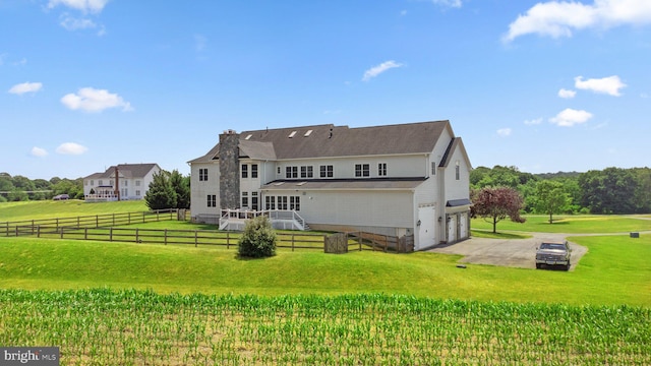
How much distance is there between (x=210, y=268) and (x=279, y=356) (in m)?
12.2

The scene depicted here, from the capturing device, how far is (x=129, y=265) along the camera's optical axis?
2373cm

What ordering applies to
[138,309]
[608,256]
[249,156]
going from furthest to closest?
[249,156]
[608,256]
[138,309]

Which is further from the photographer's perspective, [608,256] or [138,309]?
[608,256]

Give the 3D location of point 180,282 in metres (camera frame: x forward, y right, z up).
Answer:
(21.67, -6.97, -4.77)

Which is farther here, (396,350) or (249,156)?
(249,156)

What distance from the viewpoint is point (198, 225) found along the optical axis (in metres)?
44.4

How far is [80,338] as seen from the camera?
13016 mm

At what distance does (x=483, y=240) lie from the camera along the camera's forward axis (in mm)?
41188

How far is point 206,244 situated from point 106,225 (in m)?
20.6

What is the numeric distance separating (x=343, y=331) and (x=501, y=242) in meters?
30.0

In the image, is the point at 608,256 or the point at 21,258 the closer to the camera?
the point at 21,258

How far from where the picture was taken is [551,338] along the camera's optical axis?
1299 cm

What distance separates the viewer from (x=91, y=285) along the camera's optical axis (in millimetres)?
21078

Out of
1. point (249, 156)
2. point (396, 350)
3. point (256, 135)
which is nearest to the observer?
point (396, 350)

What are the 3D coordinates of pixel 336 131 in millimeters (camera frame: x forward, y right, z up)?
(44219, 1047, 5038)

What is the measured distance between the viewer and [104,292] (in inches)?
719

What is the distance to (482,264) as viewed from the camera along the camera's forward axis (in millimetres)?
27281

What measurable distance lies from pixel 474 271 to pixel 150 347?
1760 centimetres

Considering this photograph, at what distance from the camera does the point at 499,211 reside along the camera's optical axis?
159ft

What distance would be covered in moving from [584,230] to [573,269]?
35.1 meters

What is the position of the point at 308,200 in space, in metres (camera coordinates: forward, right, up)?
(38.91, -1.45, -1.54)

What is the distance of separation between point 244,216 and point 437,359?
102ft
